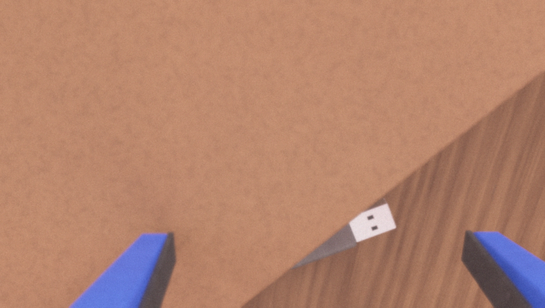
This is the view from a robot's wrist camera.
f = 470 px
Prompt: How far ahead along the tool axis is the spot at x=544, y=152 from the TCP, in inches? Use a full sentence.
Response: Only counting the approach direction, the spot at x=544, y=152 is forward of the fingertip plane by 1.6 in.

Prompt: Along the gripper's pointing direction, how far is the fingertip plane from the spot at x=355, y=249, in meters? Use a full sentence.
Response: The approach depth from the fingertips to the spot at x=355, y=249 is about 0.039 m.

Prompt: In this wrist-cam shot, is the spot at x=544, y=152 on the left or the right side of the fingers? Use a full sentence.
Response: Relative to my fingers, the spot at x=544, y=152 is on my right.

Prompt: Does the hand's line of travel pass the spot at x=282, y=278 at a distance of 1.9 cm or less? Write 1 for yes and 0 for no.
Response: 0

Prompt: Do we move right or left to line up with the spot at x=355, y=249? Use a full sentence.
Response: The spot at x=355, y=249 is positioned to the gripper's right.

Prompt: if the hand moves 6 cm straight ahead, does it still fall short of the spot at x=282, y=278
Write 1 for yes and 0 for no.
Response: 0

